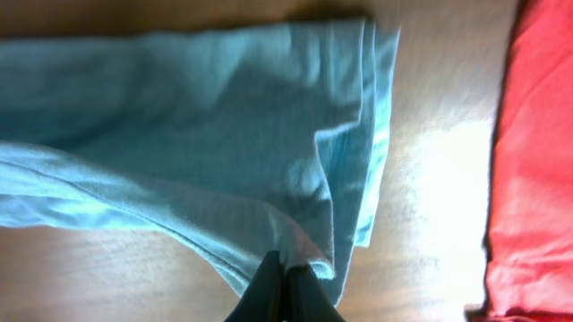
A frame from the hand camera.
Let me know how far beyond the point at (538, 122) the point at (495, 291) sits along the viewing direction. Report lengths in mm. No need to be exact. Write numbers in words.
sixty-four millimetres
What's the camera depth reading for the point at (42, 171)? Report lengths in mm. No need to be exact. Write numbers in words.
two hundred seven millimetres
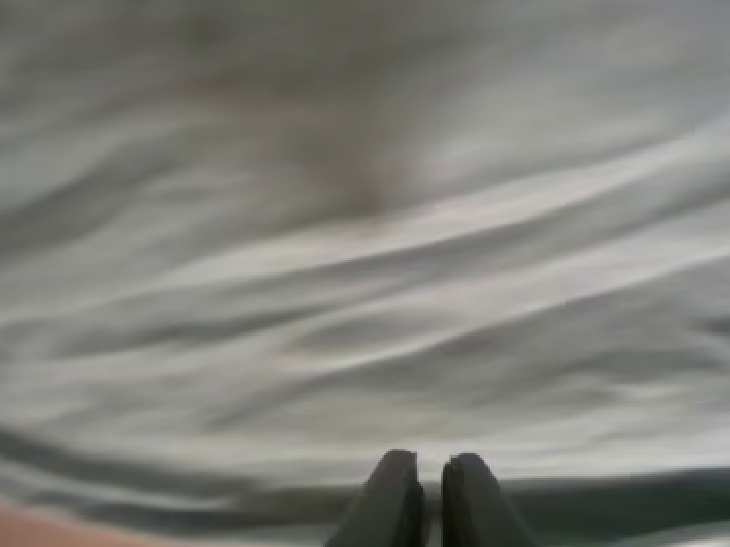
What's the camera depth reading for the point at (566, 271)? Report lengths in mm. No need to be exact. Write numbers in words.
one hundred fifteen millimetres
